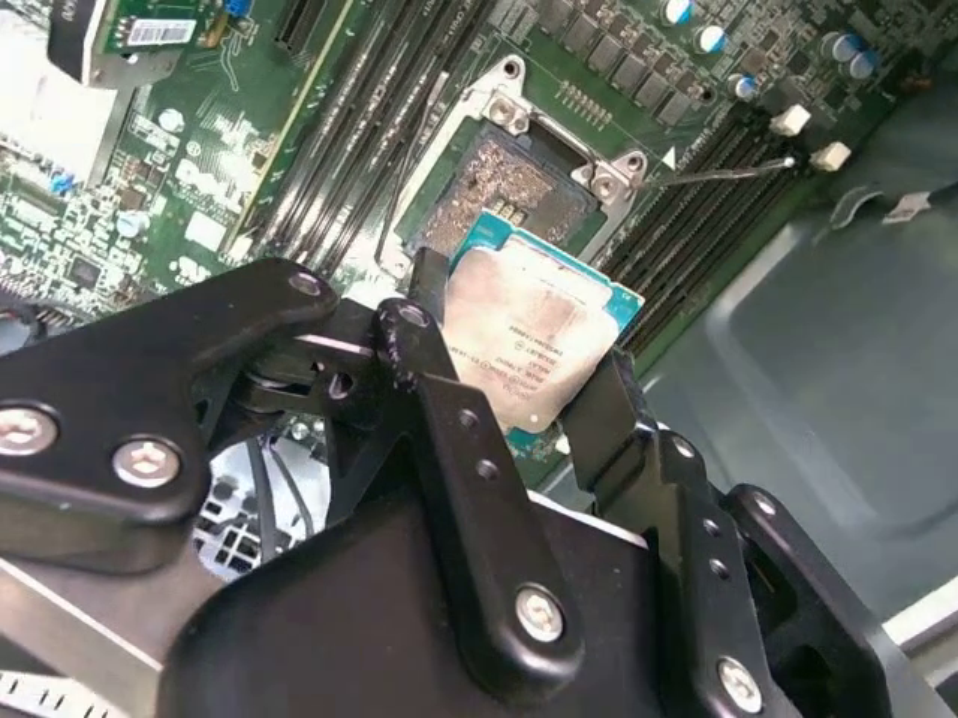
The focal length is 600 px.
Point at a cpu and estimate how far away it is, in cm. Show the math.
Pixel: (524, 337)
Opposite edges: (449, 279), (587, 379)
Span in the image = √((587 − 449)² + (379 − 279)²) = 170 px
True span ≈ 4.4 cm
Depth = focal length × true span / span in the image = 600 × 4.4 / 170 = 15.5 cm
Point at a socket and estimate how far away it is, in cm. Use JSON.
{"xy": [502, 186], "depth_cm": 22.5}
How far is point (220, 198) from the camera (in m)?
0.232
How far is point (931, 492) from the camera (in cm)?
13.4
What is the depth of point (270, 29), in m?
0.203
